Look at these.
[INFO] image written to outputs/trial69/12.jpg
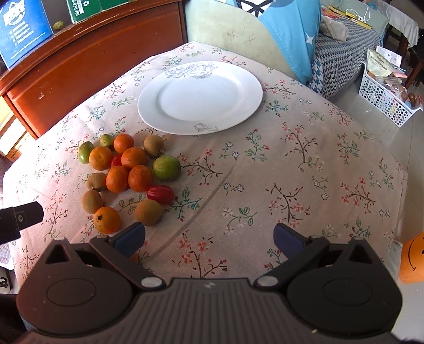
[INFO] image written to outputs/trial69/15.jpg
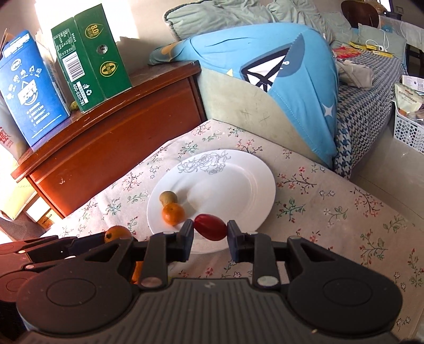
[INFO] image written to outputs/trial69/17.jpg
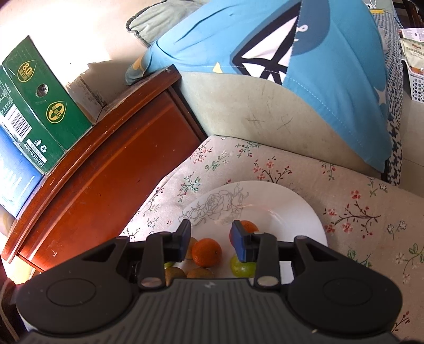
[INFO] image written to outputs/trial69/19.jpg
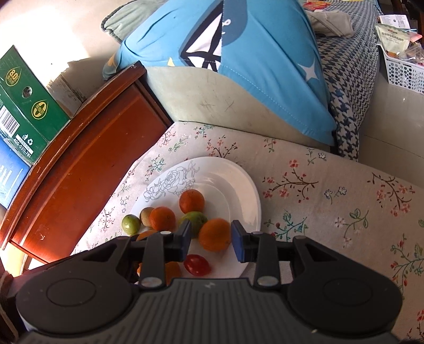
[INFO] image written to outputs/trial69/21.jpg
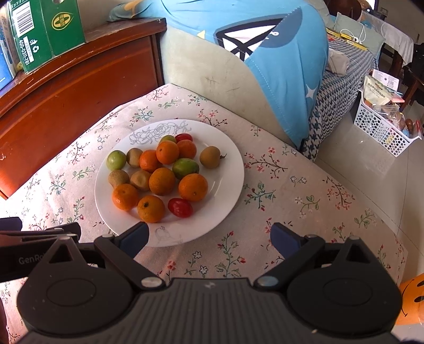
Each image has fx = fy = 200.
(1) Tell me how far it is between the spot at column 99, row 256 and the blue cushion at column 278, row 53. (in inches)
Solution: Around 10.4 inches
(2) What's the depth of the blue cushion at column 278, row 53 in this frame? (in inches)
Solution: Around 7.8 inches
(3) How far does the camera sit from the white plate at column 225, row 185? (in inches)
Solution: Around 9.4 inches
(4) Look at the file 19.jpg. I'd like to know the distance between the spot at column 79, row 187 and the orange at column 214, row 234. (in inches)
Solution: Around 11.9 inches
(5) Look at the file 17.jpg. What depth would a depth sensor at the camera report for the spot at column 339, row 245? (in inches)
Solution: Around 5.7 inches
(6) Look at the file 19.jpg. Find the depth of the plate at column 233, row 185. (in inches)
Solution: Around 8.8 inches
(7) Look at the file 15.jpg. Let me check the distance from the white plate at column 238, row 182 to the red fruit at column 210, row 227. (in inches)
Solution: Around 7.1 inches
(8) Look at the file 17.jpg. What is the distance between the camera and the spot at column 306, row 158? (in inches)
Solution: Around 8.7 inches
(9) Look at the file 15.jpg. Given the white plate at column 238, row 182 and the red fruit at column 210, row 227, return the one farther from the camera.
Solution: The white plate
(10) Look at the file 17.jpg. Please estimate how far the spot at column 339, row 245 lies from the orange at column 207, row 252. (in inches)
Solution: Around 5.1 inches
